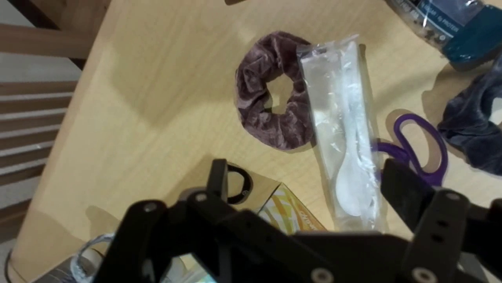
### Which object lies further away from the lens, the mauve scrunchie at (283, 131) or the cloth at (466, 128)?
The mauve scrunchie

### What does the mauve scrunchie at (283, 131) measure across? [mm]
70 millimetres

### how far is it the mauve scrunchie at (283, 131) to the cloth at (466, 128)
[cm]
14.9 centimetres

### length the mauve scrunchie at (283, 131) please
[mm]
109 millimetres

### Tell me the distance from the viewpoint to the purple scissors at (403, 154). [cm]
26.0 centimetres

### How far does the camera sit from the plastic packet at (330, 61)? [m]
0.249 metres

